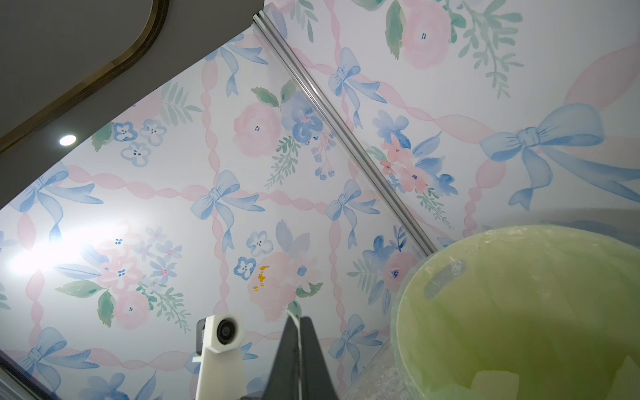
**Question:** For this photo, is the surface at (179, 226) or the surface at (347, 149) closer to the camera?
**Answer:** the surface at (179, 226)

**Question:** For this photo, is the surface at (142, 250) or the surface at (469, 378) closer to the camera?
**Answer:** the surface at (469, 378)

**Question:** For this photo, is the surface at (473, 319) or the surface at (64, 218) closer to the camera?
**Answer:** the surface at (473, 319)

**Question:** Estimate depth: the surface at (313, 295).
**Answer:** 693 millimetres

